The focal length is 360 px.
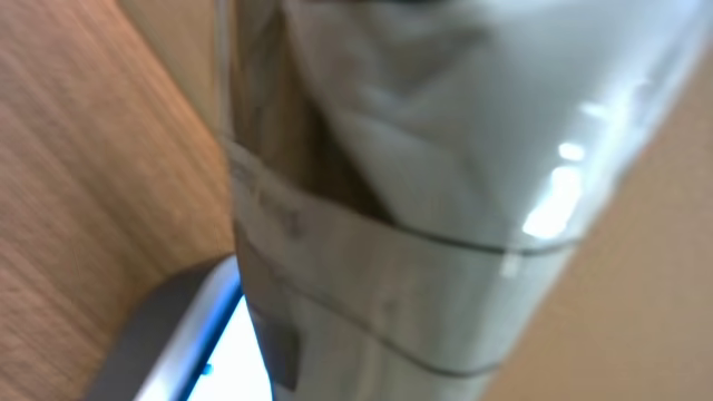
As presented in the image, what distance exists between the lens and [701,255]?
0.203 m

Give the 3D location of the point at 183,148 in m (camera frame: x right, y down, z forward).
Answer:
(-0.112, -0.034, 0.238)

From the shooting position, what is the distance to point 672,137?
178mm

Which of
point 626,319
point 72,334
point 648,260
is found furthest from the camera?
point 626,319

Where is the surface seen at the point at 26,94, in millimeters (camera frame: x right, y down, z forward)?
(-156, -50, 171)

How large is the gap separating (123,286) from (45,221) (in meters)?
0.045

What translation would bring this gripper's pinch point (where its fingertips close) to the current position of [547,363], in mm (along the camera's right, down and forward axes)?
(153, 94, 186)

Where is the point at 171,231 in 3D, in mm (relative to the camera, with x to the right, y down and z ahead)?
(-107, 19, 212)

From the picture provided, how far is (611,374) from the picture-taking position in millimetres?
269

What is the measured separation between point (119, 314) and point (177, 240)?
51mm

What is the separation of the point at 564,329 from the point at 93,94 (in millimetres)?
339

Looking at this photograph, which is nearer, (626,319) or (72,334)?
(72,334)

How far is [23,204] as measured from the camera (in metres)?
0.157

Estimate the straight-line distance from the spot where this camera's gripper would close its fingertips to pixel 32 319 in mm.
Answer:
142

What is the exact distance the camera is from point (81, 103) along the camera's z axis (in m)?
0.192

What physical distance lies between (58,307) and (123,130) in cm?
10.0

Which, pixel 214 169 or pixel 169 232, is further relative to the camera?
pixel 214 169

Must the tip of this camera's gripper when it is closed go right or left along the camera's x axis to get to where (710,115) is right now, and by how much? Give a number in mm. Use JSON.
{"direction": "right", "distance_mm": 167}

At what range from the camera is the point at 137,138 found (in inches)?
8.37

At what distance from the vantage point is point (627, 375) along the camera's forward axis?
264 mm

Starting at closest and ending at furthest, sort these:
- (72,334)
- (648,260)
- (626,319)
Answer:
(72,334), (648,260), (626,319)

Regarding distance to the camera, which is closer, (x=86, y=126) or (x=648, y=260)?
(x=86, y=126)

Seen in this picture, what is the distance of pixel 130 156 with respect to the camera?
20.5 centimetres

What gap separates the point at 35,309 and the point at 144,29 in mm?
178

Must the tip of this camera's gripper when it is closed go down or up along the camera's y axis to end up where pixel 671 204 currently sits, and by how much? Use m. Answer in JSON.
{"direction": "up", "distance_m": 0.032}

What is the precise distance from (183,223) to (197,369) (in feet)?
0.402

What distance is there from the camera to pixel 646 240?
207mm
